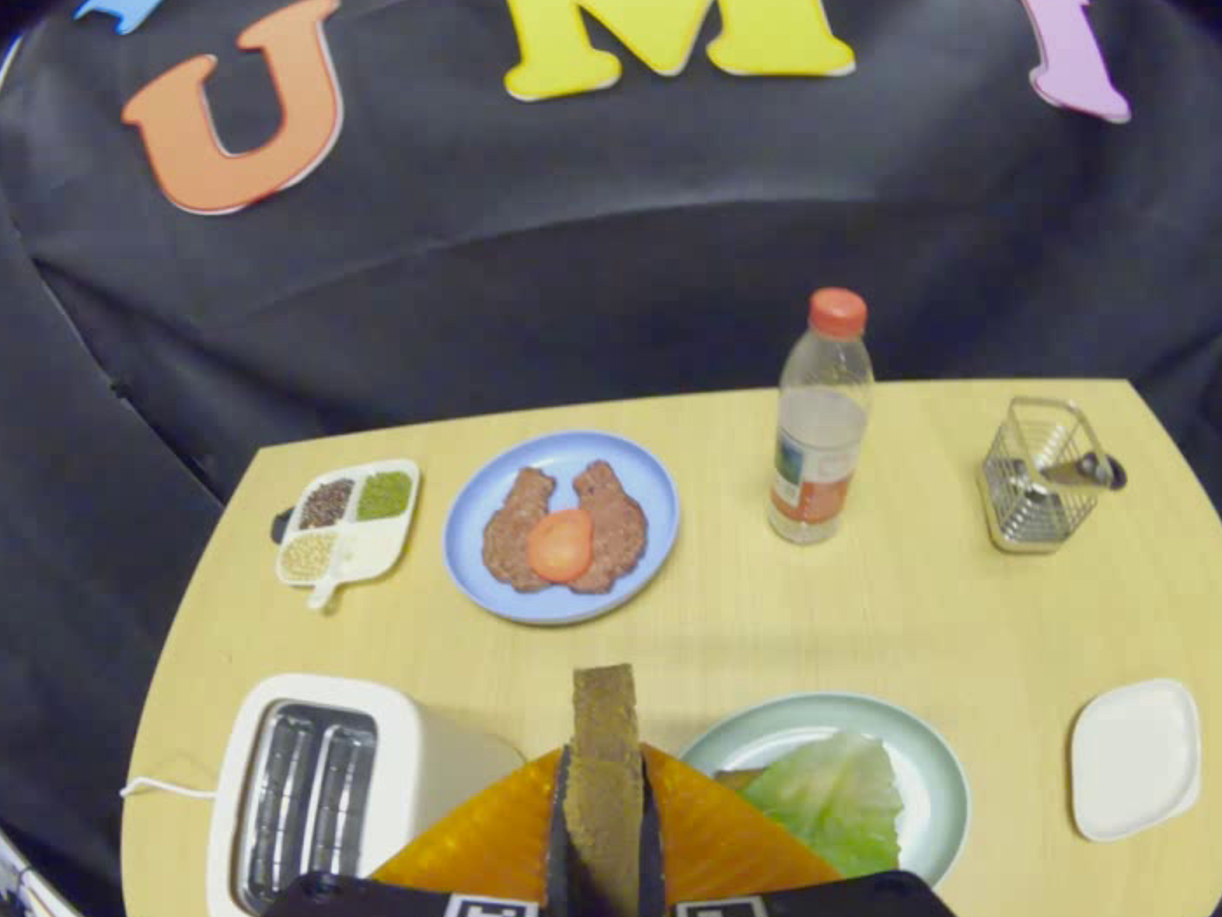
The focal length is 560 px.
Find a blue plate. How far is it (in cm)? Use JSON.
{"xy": [561, 455], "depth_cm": 53.7}
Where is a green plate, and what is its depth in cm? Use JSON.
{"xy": [809, 717], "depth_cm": 32.8}
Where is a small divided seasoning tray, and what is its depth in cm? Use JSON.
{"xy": [343, 542], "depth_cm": 51.0}
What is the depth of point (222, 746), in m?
0.388
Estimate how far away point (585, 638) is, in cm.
42.2
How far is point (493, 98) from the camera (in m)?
0.412
